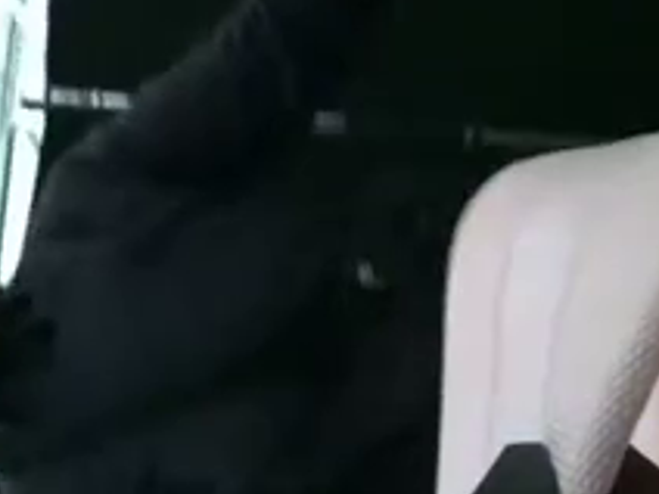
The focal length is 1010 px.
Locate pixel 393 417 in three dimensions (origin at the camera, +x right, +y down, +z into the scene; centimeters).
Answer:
(5.0, 13.1, 75.8)

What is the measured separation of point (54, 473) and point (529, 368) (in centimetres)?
72.6

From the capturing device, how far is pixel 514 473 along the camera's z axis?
92 mm

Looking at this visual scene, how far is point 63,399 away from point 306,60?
0.311m

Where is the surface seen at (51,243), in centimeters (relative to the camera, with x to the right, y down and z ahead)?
(-21.0, -0.1, 81.1)

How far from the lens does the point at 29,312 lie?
2.611ft

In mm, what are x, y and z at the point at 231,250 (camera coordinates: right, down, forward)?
(-71, 4, 786)

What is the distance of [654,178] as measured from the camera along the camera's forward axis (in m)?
0.106

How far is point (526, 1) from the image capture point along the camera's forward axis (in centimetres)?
202.2

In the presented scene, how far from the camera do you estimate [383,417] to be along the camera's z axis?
0.759 metres

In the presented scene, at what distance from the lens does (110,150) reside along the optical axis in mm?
820

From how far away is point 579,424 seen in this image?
0.299 feet

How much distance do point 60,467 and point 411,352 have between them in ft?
0.915

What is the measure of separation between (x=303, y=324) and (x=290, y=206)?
9.8 centimetres

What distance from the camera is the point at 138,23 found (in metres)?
2.055

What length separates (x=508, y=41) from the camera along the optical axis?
6.674 feet
